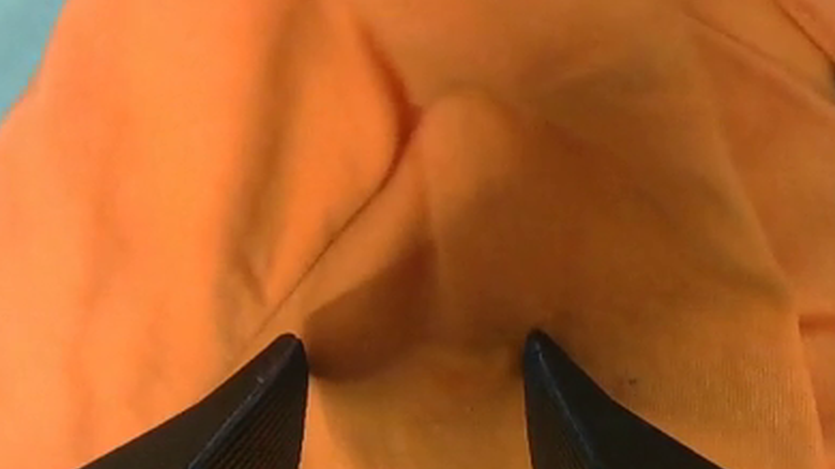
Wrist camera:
> Could you work out how far sideways the hand must move to line up with the orange cloth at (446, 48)?
Just about 0.007 meters to the right.
> Determine the axial distance between the fingertips and the orange cloth.
The orange cloth is 0.039 meters ahead.
